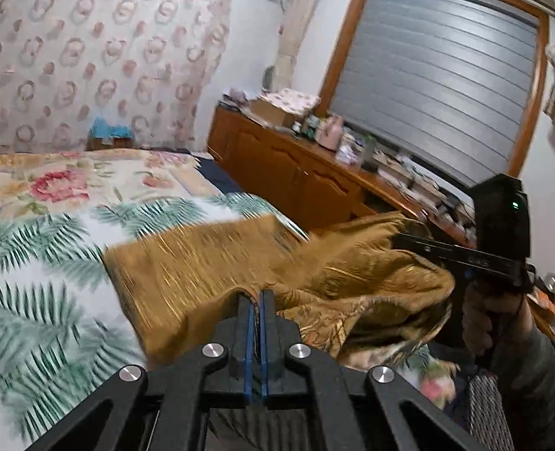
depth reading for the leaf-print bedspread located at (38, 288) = 19cm
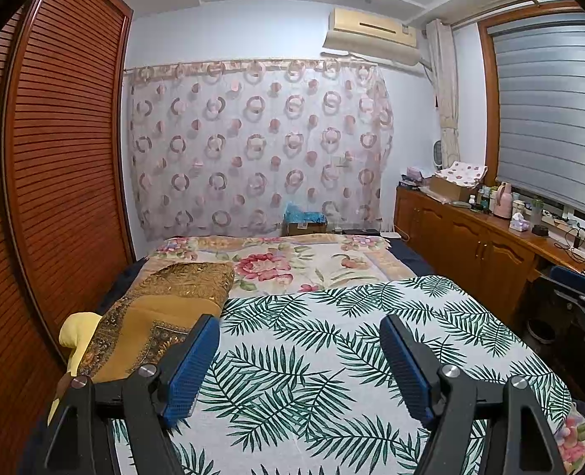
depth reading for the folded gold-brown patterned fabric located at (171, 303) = 35cm
